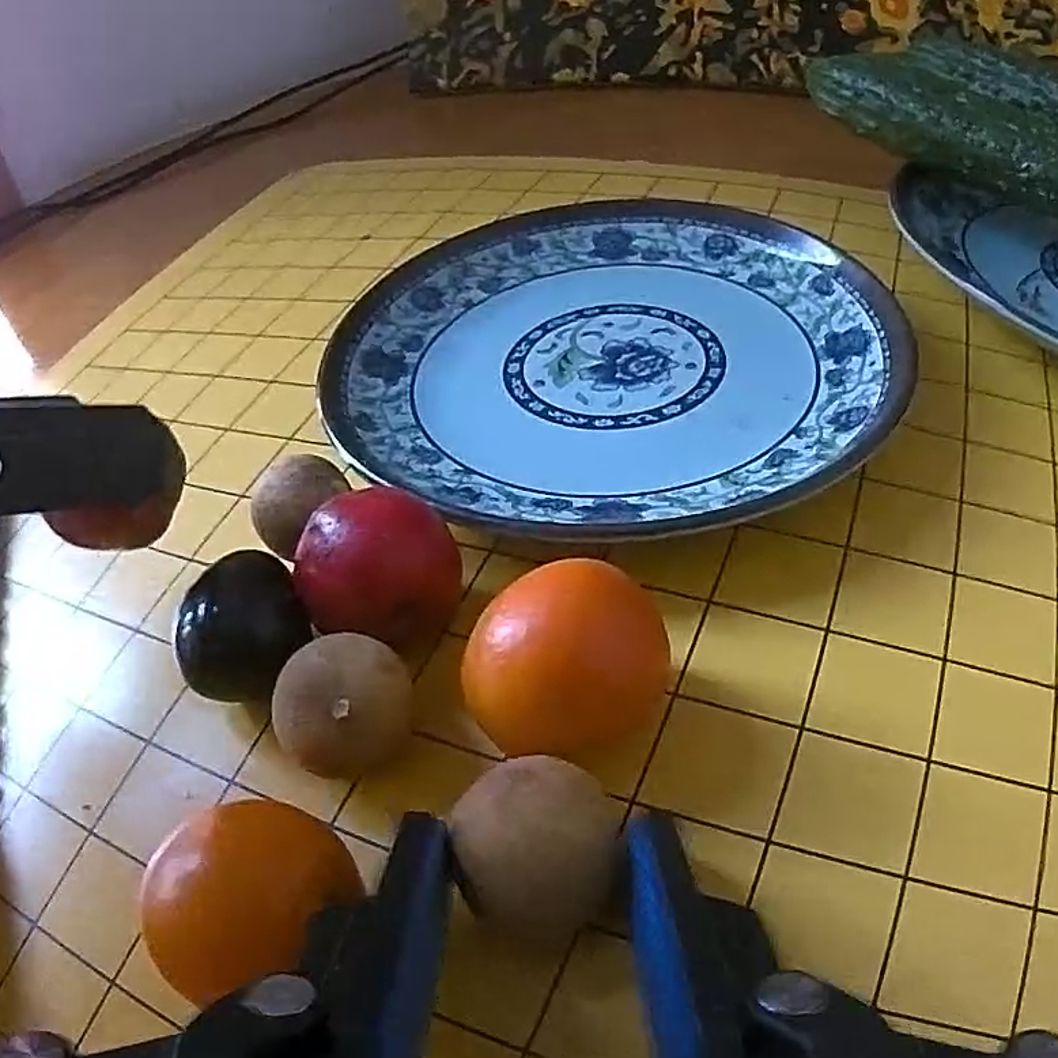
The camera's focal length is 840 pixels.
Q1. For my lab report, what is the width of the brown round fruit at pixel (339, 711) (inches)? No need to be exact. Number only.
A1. 1

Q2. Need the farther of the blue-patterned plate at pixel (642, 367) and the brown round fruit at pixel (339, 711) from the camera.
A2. blue-patterned plate

